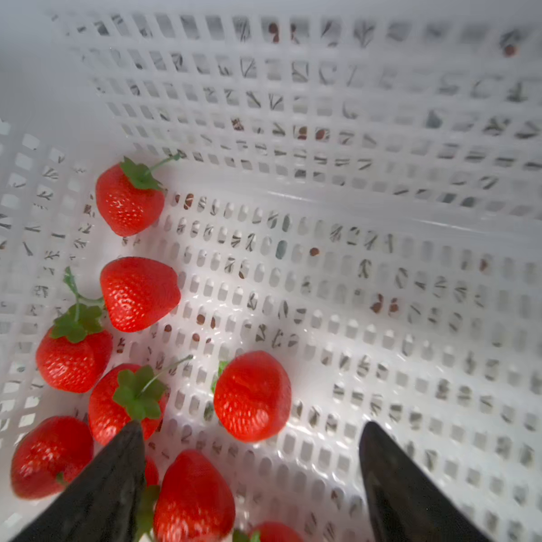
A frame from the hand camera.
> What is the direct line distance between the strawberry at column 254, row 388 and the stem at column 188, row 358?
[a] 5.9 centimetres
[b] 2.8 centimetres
[a] 5.9 centimetres
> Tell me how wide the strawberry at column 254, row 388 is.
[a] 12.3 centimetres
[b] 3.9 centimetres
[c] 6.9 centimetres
[b] 3.9 centimetres
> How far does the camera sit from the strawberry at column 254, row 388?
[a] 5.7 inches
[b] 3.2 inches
[a] 5.7 inches
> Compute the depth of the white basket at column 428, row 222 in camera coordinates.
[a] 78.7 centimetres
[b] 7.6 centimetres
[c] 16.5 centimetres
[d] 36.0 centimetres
[c] 16.5 centimetres
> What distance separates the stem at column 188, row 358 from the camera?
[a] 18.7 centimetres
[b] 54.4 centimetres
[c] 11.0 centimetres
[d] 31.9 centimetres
[a] 18.7 centimetres
